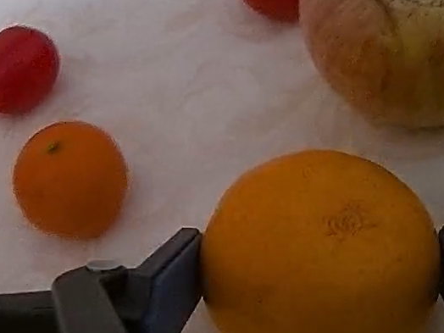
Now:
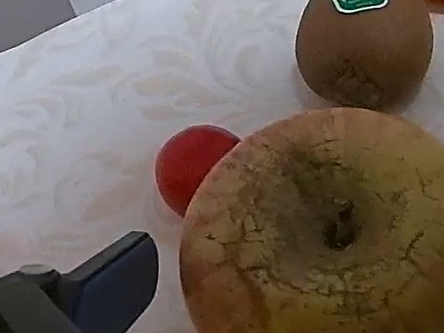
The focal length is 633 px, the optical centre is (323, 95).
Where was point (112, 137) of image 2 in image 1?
out of view
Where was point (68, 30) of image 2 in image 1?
out of view
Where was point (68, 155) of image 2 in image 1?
out of view
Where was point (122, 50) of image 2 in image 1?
out of view
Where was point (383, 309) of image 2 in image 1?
out of view
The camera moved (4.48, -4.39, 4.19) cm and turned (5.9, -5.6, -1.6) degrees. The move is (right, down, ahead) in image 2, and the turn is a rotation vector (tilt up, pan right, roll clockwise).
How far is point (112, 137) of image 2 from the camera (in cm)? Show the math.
Same point in image 1: out of view, so can't triangulate
Estimated depth ≈ 23.6 cm
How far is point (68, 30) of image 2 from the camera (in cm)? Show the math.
Same point in image 1: out of view, so can't triangulate
Estimated depth ≈ 28.7 cm
